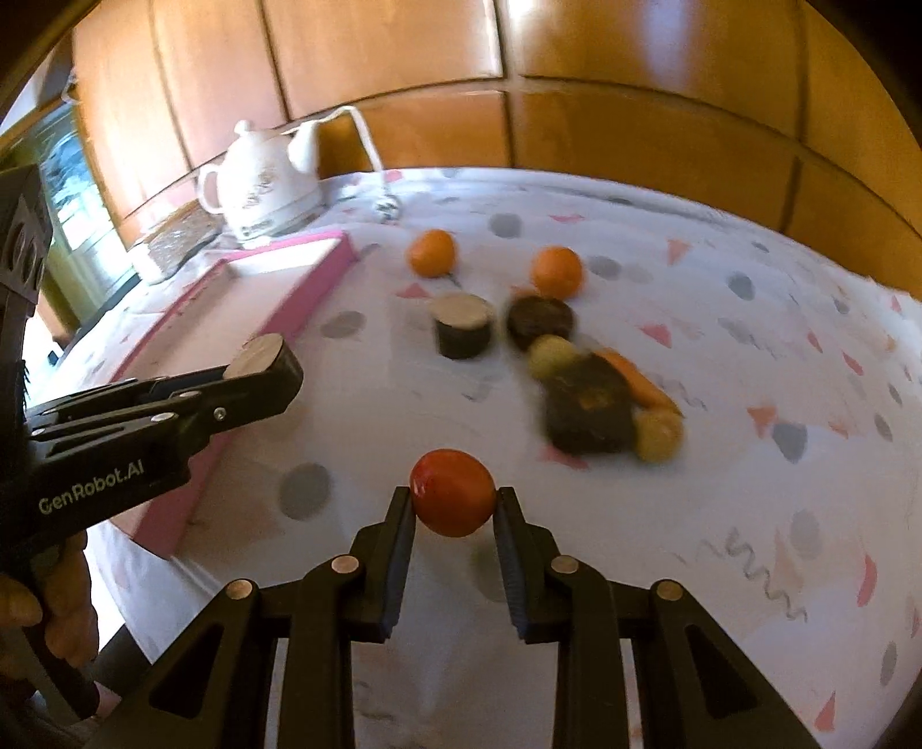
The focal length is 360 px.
Suppose the red tomato at (453,487) and the carrot traded spots. Would the red tomato at (453,487) then be nearer the camera than the carrot?
a. yes b. no
b. no
To pass between the red tomato at (453,487) and the carrot without going around either, which side of the carrot should the fingers skim past, left or right?
a. right b. left
b. left
If an editor dragged the two together until they overlapped, respecting occlusion by depth, which of the red tomato at (453,487) or the carrot would stay fully visible?
a. the red tomato b. the carrot
a. the red tomato
Drawing a vertical line through the red tomato at (453,487), how many of the carrot and the red tomato at (453,487) lie strictly to its right in the picture: none or one?
a. none b. one
b. one
